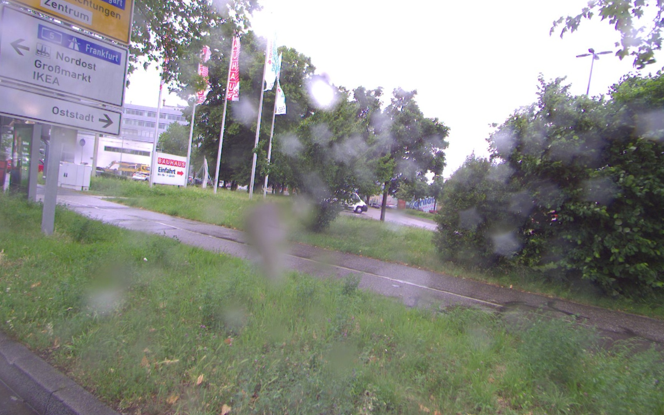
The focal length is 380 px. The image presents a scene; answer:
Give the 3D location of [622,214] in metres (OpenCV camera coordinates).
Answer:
(5.83, 0.14, 7.41)

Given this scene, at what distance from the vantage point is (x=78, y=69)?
23.3 feet

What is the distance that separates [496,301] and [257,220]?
9.59 m

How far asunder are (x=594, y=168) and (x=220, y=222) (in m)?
11.3

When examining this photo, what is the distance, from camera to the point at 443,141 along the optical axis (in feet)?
63.3

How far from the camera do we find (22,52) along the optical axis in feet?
21.3

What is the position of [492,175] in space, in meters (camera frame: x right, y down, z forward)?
(4.01, -0.76, 9.37)

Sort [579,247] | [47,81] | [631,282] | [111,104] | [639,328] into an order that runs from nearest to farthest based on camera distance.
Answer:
[639,328] < [47,81] < [111,104] < [631,282] < [579,247]

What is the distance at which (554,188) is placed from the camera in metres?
8.94

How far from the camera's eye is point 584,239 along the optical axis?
25.9ft

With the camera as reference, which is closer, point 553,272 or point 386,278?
point 386,278

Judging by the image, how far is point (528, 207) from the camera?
9538mm

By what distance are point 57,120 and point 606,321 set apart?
33.1 ft

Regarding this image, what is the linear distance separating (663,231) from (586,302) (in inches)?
73.4

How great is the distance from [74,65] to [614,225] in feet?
35.9

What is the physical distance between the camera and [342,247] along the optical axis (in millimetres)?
10674

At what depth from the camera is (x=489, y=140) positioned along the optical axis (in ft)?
33.3

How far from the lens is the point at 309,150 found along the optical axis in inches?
490

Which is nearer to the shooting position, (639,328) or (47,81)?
(639,328)

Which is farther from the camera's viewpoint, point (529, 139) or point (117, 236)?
point (529, 139)

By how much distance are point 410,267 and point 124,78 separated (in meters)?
7.36

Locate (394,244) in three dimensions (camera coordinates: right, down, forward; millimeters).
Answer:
(1937, 1113, 11706)

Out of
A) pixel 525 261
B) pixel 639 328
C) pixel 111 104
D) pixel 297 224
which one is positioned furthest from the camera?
pixel 297 224
